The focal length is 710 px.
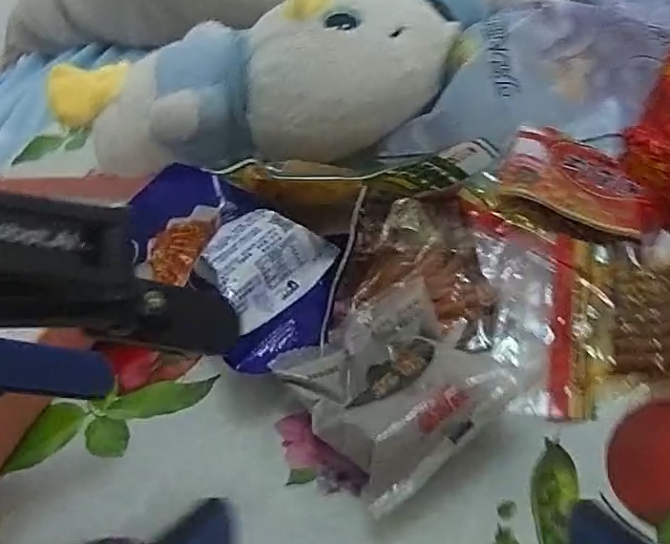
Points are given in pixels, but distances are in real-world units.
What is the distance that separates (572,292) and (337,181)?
0.123m

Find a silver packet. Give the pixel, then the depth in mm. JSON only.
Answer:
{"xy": [418, 409], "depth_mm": 240}

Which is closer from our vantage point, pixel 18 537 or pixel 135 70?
pixel 18 537

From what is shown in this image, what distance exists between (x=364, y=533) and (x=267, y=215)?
6.04 inches

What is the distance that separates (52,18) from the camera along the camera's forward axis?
0.789 meters

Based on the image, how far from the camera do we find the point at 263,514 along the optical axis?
0.826 feet

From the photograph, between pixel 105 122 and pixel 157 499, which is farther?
pixel 105 122

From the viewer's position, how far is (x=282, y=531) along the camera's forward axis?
0.244 m

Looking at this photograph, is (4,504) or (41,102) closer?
(4,504)

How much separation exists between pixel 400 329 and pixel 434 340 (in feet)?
0.059

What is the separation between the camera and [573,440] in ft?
0.829

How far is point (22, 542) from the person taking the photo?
258 mm

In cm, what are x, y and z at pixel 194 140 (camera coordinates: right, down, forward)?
(-8.1, -7.6, 40.0)

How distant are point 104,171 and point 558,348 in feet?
0.964

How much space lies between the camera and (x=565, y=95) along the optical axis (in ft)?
1.295

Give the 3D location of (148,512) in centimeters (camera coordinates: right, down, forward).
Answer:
(-7.5, 9.3, 26.1)

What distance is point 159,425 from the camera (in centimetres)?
29.8

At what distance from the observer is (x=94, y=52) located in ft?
2.494
